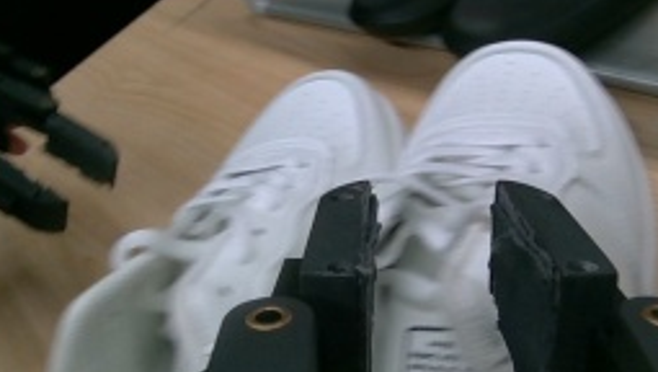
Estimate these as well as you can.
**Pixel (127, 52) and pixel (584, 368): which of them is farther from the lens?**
pixel (127, 52)

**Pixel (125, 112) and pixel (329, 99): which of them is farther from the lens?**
pixel (125, 112)

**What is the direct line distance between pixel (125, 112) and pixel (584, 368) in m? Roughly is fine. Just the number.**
0.46

